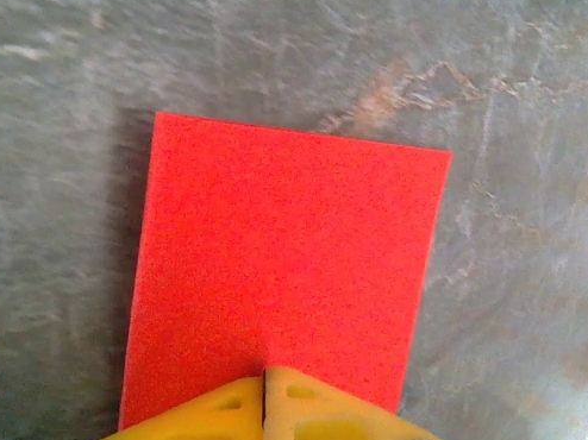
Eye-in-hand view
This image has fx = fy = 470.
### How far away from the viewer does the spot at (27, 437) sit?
Approx. 6.2 cm.

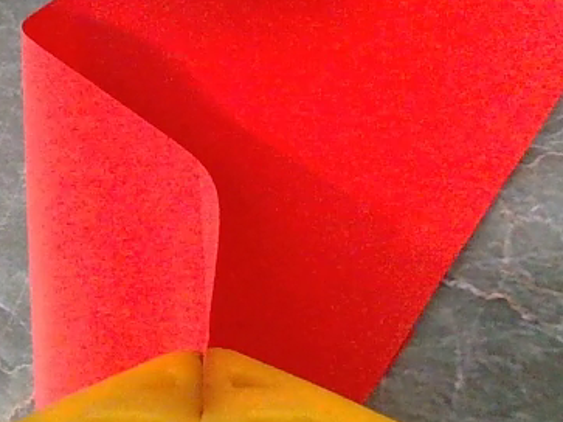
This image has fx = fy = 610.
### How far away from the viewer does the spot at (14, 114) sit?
Approx. 13.0 cm.

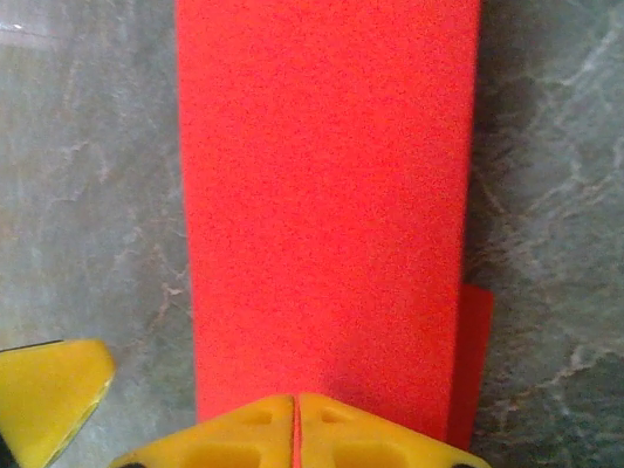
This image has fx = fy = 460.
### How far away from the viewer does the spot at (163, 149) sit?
Approx. 15.5 cm.

